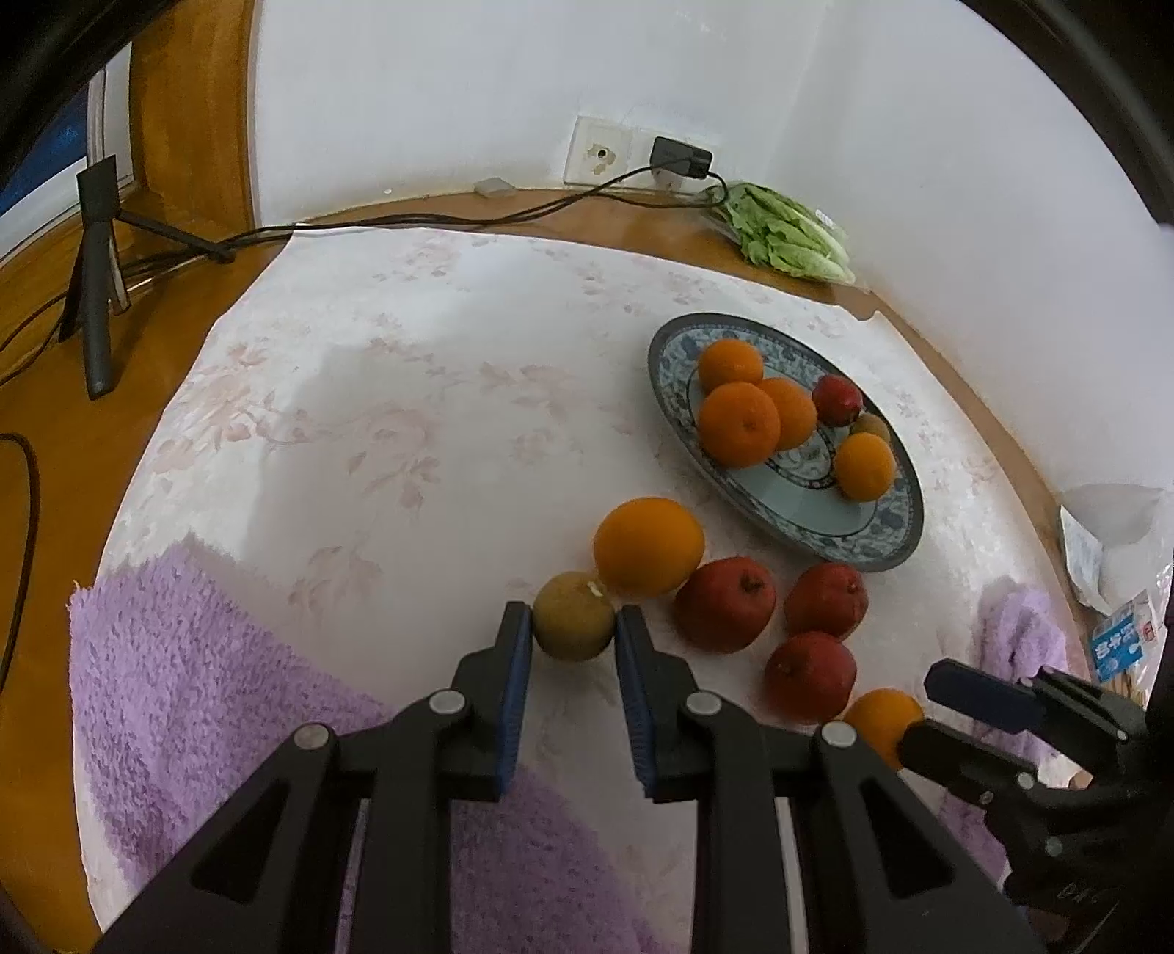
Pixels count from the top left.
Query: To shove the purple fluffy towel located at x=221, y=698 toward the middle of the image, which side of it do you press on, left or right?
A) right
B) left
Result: B)
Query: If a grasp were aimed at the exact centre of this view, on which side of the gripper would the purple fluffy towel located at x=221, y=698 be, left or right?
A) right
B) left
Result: B)
